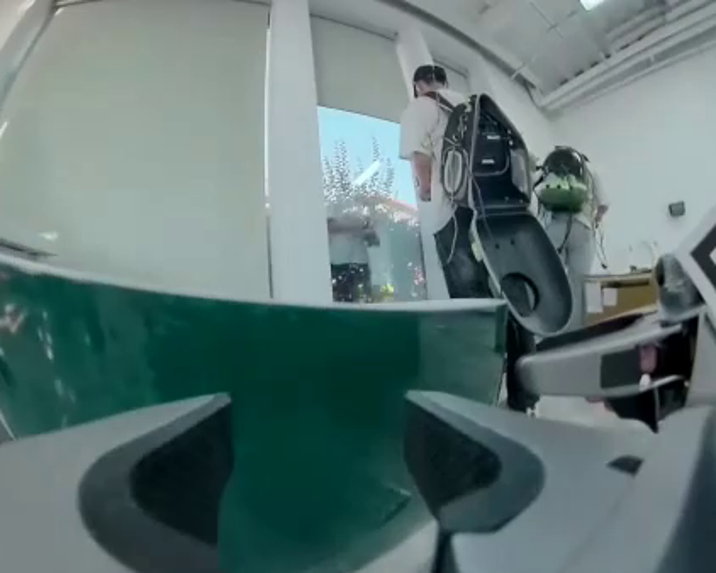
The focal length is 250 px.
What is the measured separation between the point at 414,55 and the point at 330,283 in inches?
70.10

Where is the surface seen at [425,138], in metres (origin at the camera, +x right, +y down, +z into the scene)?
(0.280, -0.591, 0.921)

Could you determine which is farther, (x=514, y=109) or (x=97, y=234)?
(x=514, y=109)

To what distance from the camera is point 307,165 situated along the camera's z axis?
982 millimetres

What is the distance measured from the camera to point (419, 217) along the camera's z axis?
61.24 inches

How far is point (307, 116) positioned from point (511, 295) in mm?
1103

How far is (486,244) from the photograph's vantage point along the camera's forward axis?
84.0 centimetres

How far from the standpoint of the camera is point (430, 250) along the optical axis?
1.595 metres

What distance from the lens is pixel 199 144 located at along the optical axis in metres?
0.895

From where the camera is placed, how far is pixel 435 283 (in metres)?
1.595

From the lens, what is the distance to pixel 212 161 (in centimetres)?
92.5

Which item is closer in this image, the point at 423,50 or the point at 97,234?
the point at 97,234

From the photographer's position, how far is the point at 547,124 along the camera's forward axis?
2.298 m

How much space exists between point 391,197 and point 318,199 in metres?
0.569

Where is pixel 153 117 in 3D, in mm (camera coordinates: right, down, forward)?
(-905, -760, 787)

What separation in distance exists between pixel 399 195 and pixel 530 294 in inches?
35.98

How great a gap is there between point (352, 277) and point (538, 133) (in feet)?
8.404

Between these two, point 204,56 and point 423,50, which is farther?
point 423,50

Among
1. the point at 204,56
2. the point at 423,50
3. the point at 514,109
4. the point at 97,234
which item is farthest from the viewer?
the point at 514,109

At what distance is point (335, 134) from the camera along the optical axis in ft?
4.010

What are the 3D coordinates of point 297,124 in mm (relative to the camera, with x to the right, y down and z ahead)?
(-252, -712, 967)

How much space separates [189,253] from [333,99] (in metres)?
1.136

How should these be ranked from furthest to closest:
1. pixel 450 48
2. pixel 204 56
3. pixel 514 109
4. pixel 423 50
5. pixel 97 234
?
pixel 514 109
pixel 450 48
pixel 423 50
pixel 204 56
pixel 97 234
